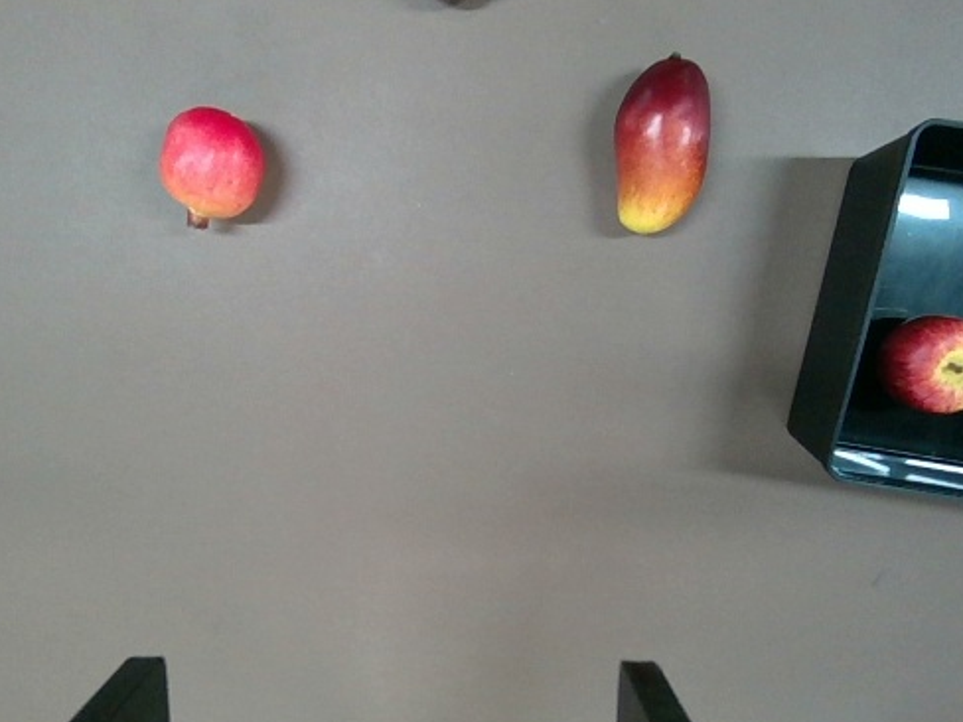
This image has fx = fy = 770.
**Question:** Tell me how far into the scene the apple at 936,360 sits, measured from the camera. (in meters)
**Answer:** 0.542

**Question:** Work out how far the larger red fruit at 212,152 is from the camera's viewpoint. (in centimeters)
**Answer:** 54.3

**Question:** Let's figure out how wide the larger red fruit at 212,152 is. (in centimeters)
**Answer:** 7.5

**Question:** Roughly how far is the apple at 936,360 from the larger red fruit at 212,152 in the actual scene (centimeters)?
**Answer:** 53.8

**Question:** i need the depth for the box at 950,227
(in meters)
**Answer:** 0.587

